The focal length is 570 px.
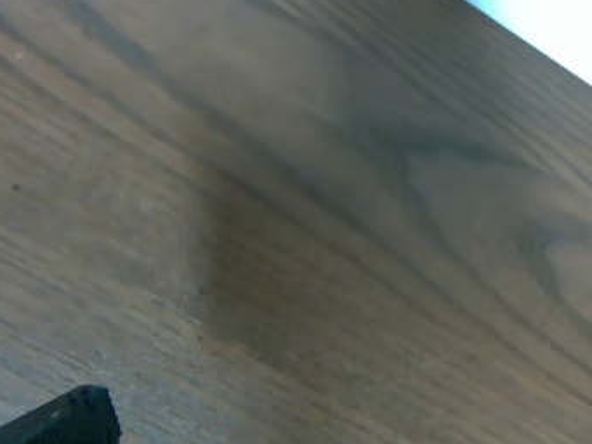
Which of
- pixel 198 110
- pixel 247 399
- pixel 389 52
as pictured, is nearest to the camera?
pixel 247 399

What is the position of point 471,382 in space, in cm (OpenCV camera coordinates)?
(8.0, 7.3, 24.7)

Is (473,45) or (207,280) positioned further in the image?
(473,45)

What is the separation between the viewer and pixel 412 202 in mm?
261

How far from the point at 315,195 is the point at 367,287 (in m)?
0.047

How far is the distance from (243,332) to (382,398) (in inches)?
2.58

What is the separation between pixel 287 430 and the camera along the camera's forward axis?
0.230 meters

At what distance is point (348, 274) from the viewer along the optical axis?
0.814 ft

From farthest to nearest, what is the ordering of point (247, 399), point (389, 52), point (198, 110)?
1. point (389, 52)
2. point (198, 110)
3. point (247, 399)

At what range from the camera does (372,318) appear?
0.246m

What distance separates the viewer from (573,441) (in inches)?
9.81

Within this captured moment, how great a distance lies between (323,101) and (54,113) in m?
0.113

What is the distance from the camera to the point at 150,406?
224mm

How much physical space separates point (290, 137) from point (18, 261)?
0.388 ft

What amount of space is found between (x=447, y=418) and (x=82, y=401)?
0.618 feet

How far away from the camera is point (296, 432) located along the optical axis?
0.756 ft

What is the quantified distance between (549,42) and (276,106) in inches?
6.10

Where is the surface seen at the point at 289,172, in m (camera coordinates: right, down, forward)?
(-0.002, -0.022, 0.254)

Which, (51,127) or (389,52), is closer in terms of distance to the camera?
(51,127)

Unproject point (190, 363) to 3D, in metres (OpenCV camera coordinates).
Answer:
(-0.041, 0.056, 0.230)

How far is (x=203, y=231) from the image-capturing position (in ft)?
0.793

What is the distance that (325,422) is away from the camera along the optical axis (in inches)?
9.17
